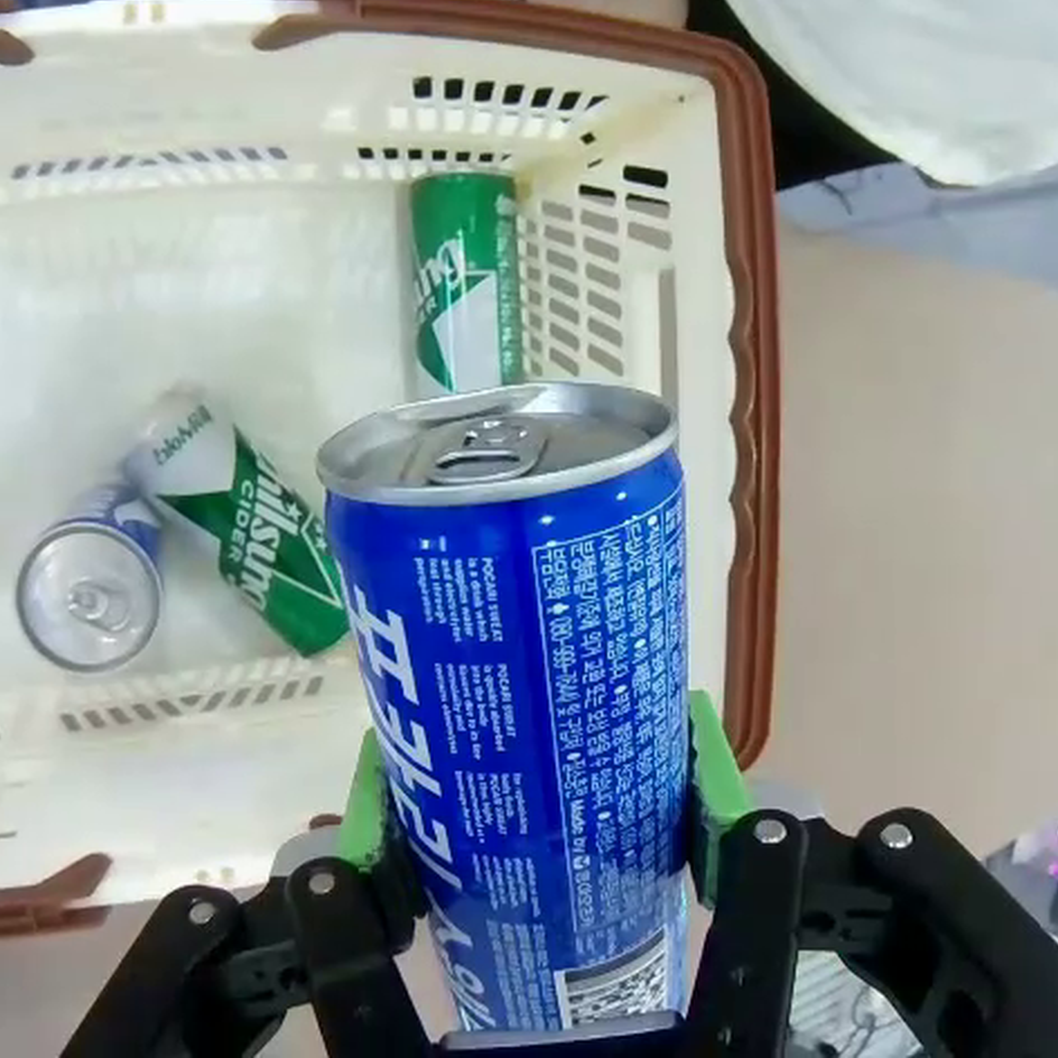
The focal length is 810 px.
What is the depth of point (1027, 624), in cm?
67.7
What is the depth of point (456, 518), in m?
0.10
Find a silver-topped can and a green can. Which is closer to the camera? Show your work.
Silver-topped can: at (90, 586), depth: about 24.8 cm
Green can: at (465, 211), depth: about 36.1 cm
Comparison: 24.8 < 36.1
Closer: silver-topped can
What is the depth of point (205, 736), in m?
0.31
